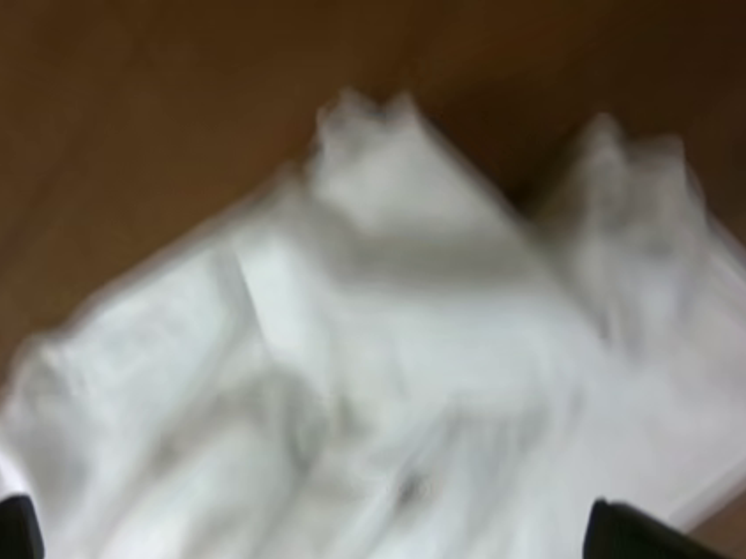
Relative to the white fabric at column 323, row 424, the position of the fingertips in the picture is lower.
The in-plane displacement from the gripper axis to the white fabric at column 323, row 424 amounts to 1 millimetre to the left and 56 millimetres down.
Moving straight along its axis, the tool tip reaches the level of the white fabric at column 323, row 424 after 108 millimetres.
